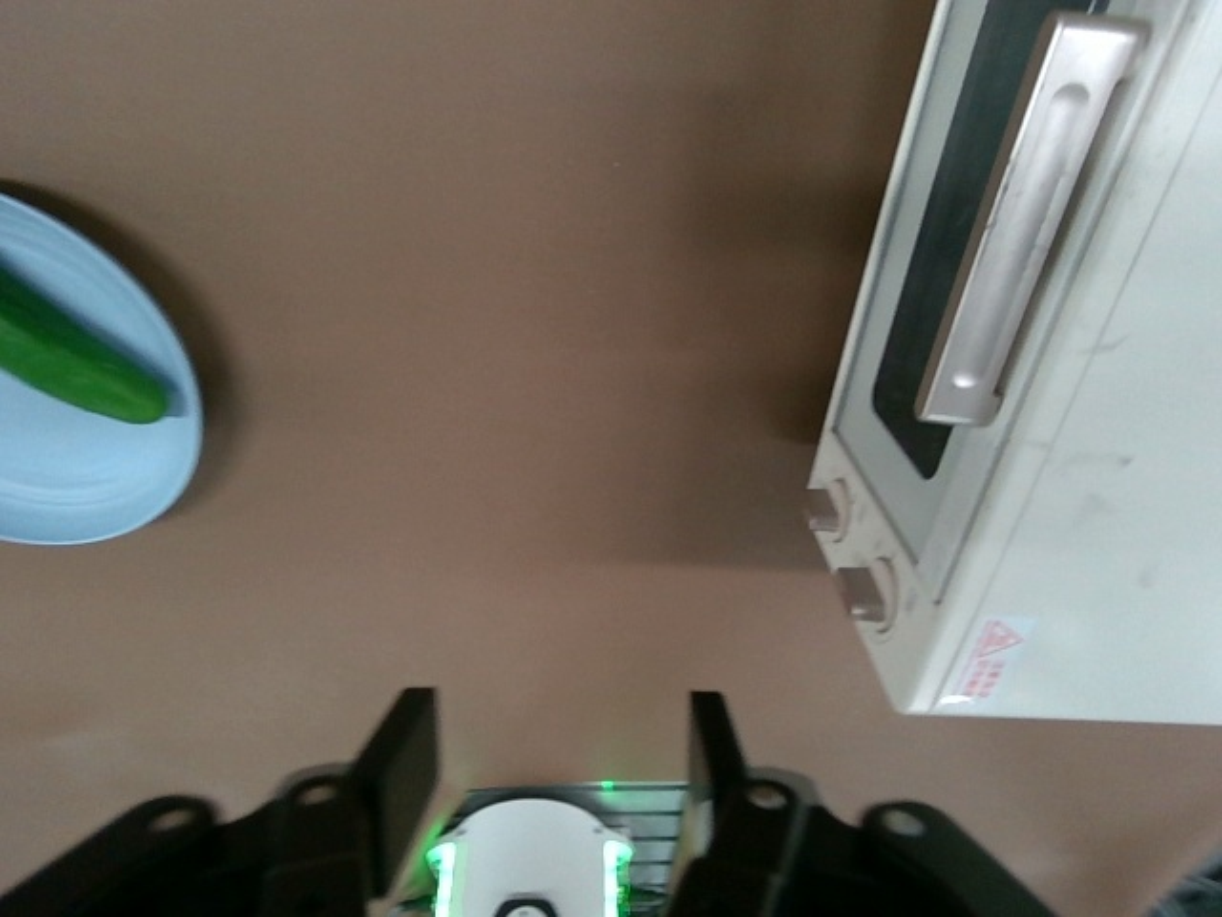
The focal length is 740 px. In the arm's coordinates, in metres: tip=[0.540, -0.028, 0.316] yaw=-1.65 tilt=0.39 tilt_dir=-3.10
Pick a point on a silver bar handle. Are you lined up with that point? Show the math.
Silver bar handle: pixel (1083, 56)
Going straight down, the gripper lands at: (573, 285)
Error right in the image ≈ 0.157 m
Error up in the image ≈ 0.118 m
Image right, in the arm's axes = (cos(yaw), sin(yaw)) = (cos(-1.65), sin(-1.65)) = (-0.079, -0.997)
Image up, in the arm's axes = (-sin(yaw), cos(yaw)) = (0.997, -0.079)
Move = error right · image right + error up · image up = 0.157 · (-0.079, -0.997) + 0.118 · (0.997, -0.079) = (0.105, -0.166) m
Goal = tip + move = (0.540, -0.028) + (0.105, -0.166) = (0.645, -0.194) m
Length of the move = √(0.105² + (-0.166)²) = 0.196 m
Lined up (within 0.02 m)? 0.196 ≥ 0.02, so no
